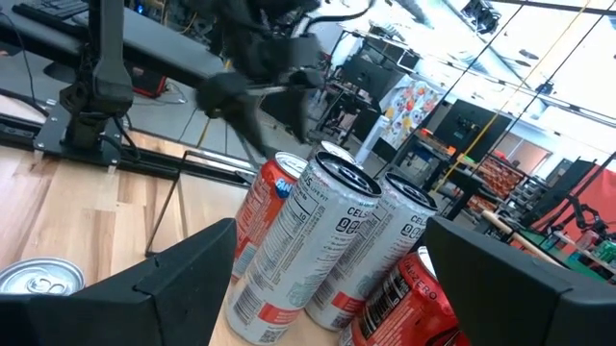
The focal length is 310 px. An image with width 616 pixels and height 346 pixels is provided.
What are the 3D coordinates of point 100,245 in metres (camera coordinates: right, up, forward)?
(-0.284, -0.099, 0.431)

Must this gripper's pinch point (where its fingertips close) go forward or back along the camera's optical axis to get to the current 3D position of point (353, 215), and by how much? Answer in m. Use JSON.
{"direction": "forward", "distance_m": 0.096}

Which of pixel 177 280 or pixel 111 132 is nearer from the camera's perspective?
pixel 177 280

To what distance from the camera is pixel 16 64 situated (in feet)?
7.80

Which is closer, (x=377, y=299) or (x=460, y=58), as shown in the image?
(x=377, y=299)

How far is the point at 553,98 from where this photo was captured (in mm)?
4189

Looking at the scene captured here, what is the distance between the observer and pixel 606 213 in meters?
2.61

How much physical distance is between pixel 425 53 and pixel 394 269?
531.6 cm

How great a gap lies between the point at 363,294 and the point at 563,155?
17.933 feet

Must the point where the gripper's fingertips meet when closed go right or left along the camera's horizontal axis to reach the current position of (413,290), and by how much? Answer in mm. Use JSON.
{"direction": "right", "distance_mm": 69}

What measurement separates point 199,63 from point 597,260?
2.55 meters

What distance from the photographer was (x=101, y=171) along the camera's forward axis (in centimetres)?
56.3

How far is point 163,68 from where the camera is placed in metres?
0.96

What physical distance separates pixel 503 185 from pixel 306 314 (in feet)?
18.33

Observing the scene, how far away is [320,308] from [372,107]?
189.32 inches

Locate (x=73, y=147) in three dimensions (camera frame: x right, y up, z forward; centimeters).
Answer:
(-40.8, 4.8, 54.6)

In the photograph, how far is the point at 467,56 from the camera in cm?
466.7

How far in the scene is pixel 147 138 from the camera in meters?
0.74

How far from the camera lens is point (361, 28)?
502.3 cm

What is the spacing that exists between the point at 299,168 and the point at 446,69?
17.470 ft

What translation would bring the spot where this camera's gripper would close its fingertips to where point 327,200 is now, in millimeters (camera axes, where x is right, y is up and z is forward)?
(4, 2, 93)

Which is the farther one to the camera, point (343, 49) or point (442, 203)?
point (343, 49)

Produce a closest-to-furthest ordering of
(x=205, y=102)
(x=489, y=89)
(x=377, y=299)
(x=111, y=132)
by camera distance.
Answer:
(x=377, y=299) < (x=205, y=102) < (x=111, y=132) < (x=489, y=89)

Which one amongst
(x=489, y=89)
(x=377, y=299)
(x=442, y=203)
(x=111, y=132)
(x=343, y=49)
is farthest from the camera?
(x=343, y=49)

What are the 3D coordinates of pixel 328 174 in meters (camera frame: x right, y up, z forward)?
(0.016, 0.000, 0.206)

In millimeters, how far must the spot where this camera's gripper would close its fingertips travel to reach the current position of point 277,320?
157

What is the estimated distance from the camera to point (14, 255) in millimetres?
363
